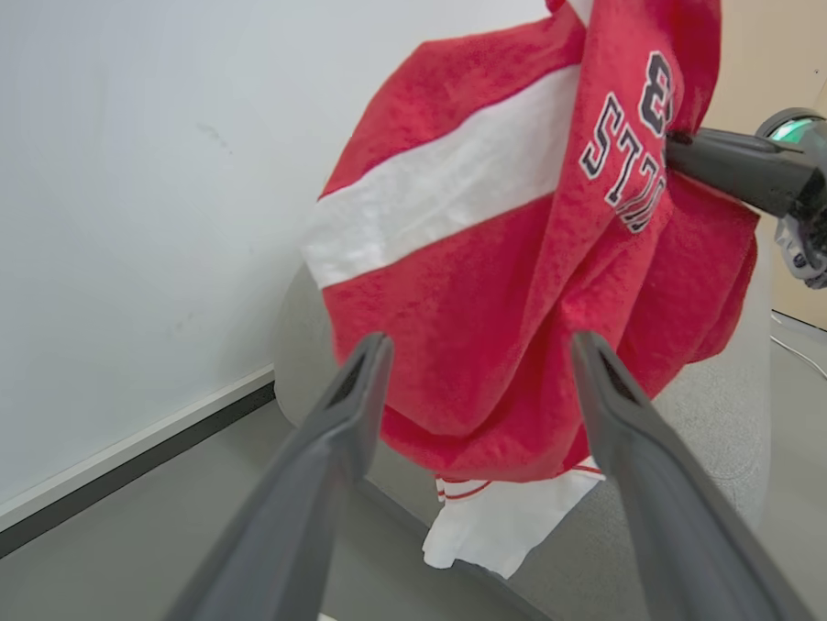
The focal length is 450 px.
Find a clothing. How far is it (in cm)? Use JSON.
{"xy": [508, 232], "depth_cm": 17.2}
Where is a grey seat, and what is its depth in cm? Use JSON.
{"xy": [577, 581], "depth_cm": 41.3}
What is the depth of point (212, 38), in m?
0.46
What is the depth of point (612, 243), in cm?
17.6
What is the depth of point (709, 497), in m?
0.06
